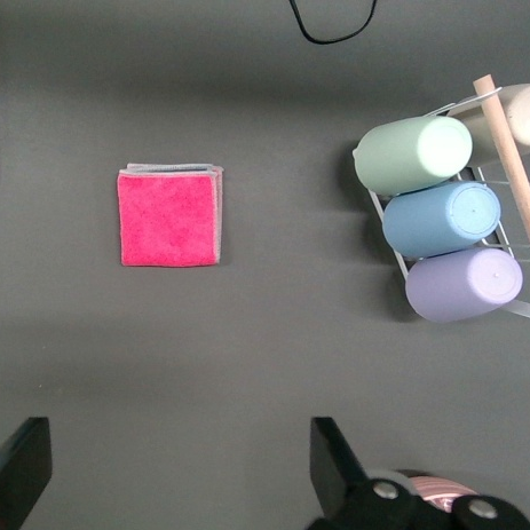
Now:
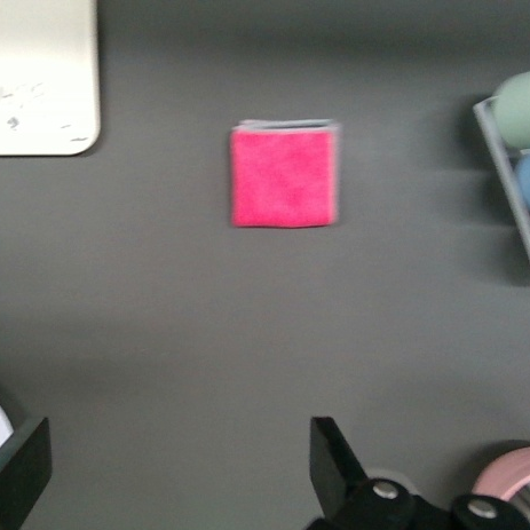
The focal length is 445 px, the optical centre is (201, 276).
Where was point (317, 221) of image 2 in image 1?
[203, 261]
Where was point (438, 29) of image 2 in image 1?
[314, 78]
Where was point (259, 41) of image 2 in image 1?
[143, 88]
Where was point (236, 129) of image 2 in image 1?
[121, 173]
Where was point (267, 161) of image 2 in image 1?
[151, 204]
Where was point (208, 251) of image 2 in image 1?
[100, 290]
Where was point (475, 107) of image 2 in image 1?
[352, 152]
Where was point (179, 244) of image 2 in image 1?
[70, 283]
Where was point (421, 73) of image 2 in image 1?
[299, 120]
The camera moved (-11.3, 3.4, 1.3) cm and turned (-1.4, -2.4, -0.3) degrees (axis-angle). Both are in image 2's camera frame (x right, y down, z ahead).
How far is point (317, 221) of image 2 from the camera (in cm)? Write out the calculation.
Match in image 1: (203, 261)
Lens distortion: small
With the camera's turn undone = (203, 261) rotated by (1.4, 2.4, 0.3) degrees = (222, 250)
Shift in x = 222 − 317 = -95 px
Pixels from centre = 222 − 201 = 21 px
Depth = (focal length × move right − pixels from centre × move ahead) / shift = (445 × (-11.3) − 21 × 1.3) / (-95) = (-5028.5 − 27.3) / (-95) = -5055.8 / (-95) = 53.2 cm
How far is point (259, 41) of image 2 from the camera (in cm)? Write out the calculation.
Match in image 1: (143, 88)
Lens distortion: small
With the camera's turn undone = (143, 88) rotated by (1.4, 2.4, 0.3) degrees = (162, 76)
Shift in x = 162 − 259 = -97 px
Pixels from centre = 162 − 201 = -39 px
Depth = (focal length × move right − pixels from centre × move ahead) / shift = (445 × (-11.3) − (-39) × 1.3) / (-97) = (-5028.5 − (-50.7)) / (-97) = -4977.8 / (-97) = 51.3 cm
